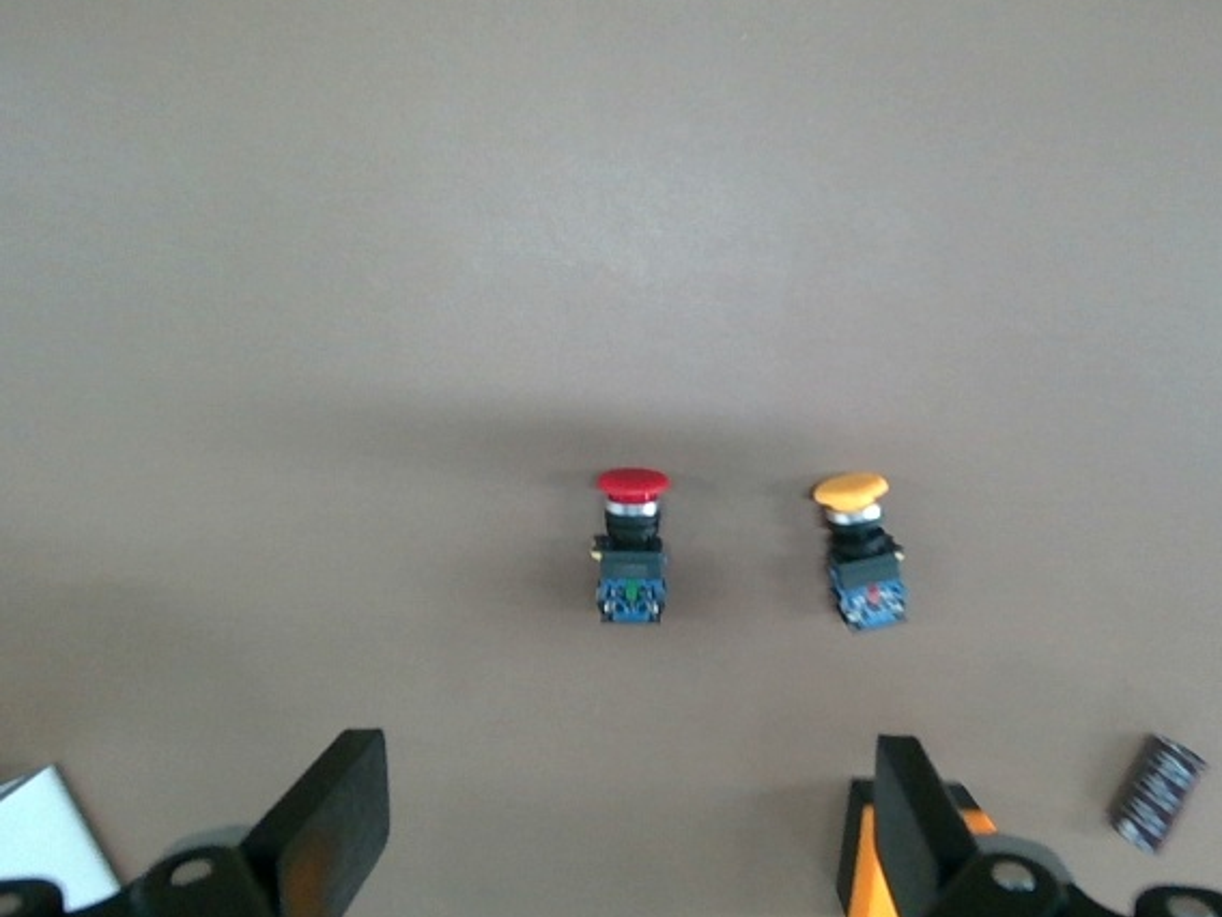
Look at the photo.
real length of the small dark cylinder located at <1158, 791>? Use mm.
Around 64 mm.
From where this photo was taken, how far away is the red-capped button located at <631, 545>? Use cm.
Around 44.0 cm.
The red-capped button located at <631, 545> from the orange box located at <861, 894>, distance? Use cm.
Around 23.2 cm.
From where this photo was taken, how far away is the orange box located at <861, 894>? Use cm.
Around 45.6 cm.
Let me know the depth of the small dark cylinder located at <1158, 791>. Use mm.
Around 484 mm.
